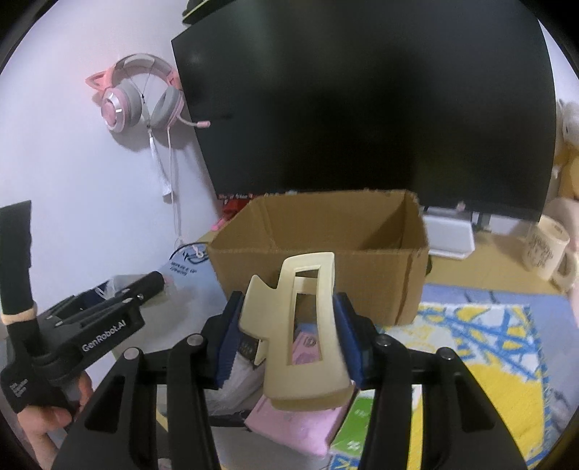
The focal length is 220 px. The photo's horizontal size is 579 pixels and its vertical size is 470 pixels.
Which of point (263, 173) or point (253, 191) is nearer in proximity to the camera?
point (263, 173)

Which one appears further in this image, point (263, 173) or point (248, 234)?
point (263, 173)

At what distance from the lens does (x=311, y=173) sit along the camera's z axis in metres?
0.327

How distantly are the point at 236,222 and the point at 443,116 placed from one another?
1.018 feet

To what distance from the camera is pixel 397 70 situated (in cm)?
18.4

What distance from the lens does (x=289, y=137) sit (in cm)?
30.5

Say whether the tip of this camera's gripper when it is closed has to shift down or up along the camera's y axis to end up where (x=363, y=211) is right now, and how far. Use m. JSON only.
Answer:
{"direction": "up", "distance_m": 0.079}

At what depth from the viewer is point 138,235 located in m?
0.400

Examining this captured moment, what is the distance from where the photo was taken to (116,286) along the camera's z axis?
0.166m

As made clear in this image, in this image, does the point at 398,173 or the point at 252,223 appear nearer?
the point at 398,173

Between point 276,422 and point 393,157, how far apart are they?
316 mm

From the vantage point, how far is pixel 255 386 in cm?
18.1

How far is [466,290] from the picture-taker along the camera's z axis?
0.233m

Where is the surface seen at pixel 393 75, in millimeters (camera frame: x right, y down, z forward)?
(126, -199, 191)

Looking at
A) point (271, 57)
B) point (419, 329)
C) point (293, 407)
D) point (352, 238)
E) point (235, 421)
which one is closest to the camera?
point (293, 407)

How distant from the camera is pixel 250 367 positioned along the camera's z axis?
0.180m

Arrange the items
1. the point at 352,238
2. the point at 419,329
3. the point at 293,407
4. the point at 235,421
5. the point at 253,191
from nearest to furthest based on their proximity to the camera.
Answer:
the point at 293,407 < the point at 235,421 < the point at 419,329 < the point at 352,238 < the point at 253,191

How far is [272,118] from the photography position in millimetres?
295

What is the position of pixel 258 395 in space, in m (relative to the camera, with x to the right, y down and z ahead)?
(-0.029, 0.151, 0.180)

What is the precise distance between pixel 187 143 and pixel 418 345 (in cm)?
60.3

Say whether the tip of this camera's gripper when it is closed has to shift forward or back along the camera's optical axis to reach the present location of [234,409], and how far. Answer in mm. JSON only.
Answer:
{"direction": "forward", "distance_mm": 37}

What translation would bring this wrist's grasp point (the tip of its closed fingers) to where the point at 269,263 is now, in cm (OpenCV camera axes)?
(-1.8, -1.6, 7.2)

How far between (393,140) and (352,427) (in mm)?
305

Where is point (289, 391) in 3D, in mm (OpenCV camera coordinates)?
(0, 59, 74)

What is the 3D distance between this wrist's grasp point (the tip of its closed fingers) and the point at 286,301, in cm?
0.6

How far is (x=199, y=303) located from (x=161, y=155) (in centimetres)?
34.7

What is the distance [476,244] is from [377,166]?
25.8cm
